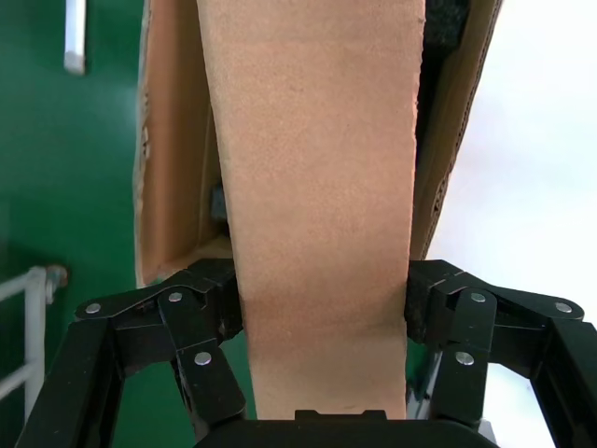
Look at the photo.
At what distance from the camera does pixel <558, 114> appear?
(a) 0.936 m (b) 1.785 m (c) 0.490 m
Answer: (c)
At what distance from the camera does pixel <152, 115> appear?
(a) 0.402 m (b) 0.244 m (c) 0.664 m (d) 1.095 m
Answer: (a)
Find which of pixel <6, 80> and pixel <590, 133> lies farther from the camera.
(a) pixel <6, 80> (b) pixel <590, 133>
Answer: (a)
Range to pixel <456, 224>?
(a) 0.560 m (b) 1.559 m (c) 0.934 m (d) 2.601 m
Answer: (a)
